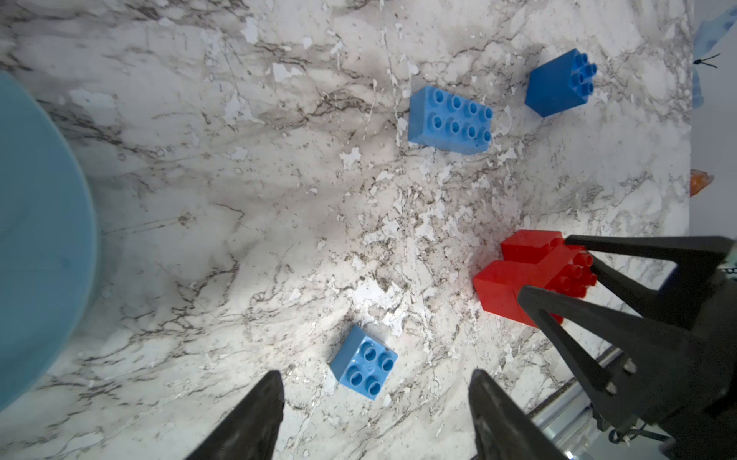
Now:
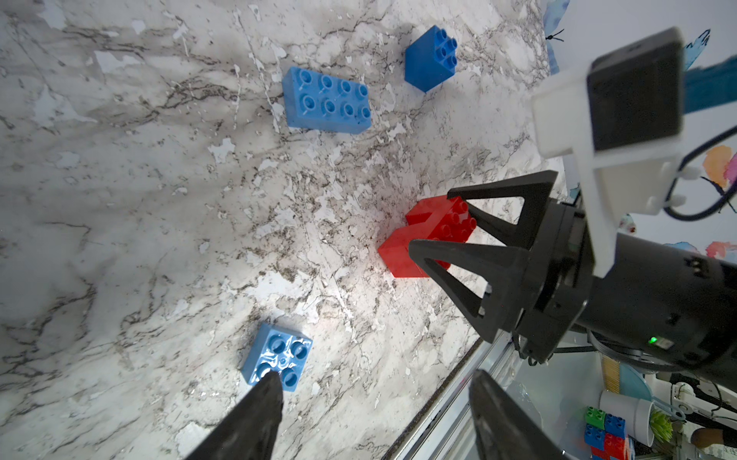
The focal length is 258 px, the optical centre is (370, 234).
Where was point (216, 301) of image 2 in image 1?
[322, 296]
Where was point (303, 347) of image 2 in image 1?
[389, 360]
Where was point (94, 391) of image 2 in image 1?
[223, 352]
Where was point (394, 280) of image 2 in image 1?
[478, 310]
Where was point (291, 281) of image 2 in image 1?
[385, 290]
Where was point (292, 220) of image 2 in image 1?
[396, 232]
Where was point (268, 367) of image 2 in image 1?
[357, 370]
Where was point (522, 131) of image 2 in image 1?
[645, 169]
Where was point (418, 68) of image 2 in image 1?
[542, 91]
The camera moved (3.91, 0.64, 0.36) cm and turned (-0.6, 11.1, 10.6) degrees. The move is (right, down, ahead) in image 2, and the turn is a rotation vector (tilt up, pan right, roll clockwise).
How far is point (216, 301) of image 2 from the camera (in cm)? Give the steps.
Same point in image 1: (322, 296)
Lens distortion: small
With the camera's turn undone = (322, 296) rotated by (0.6, -11.1, -10.6) degrees = (281, 309)
Shift in x = 281 − 216 = 65 px
Pixels from centre = 281 − 370 = -89 px
Depth = (focal length × move right − pixels from centre × move ahead) ÷ shift = (258 × 3.91 − (-89) × 0.36) ÷ 65 = (1008.78 − (-32.04)) ÷ 65 = 1040.82 ÷ 65 = 16.0 cm
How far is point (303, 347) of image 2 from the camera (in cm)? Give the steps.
Same point in image 1: (389, 360)
Lens distortion: small, but non-square pixels can throw off triangulation
Depth by eye ≈ 17.6 cm
